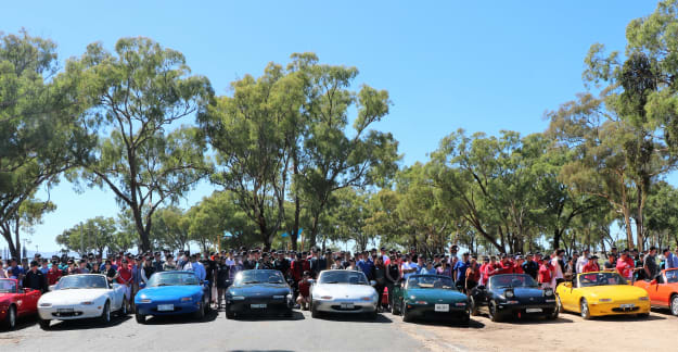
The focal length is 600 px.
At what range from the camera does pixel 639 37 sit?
86.6 feet

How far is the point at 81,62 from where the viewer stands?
3453 centimetres

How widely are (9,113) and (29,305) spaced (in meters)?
16.6

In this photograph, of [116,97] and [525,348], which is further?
[116,97]

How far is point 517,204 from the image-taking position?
4600 cm

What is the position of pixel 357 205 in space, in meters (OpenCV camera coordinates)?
(2.26, 3.65, 73.00)

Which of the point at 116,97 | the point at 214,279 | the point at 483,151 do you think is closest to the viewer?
the point at 214,279

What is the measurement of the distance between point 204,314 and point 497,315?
800cm

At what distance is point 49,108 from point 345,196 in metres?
45.8

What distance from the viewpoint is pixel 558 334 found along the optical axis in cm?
1348

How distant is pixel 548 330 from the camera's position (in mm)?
14109

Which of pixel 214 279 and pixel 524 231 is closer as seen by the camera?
pixel 214 279

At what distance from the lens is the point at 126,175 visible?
38.3 m

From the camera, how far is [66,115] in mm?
32438

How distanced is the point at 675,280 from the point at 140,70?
1163 inches

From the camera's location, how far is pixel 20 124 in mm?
31172

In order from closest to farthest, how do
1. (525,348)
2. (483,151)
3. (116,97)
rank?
(525,348) → (116,97) → (483,151)

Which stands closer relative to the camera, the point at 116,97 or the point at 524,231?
the point at 116,97

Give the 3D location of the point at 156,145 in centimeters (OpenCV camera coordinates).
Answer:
(-1168, -198, 3825)

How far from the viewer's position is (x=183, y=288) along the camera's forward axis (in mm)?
15828

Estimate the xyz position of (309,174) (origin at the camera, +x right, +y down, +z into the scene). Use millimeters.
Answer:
(-1902, -106, 38750)

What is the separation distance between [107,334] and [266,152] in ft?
83.7

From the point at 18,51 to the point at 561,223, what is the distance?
39.9 m
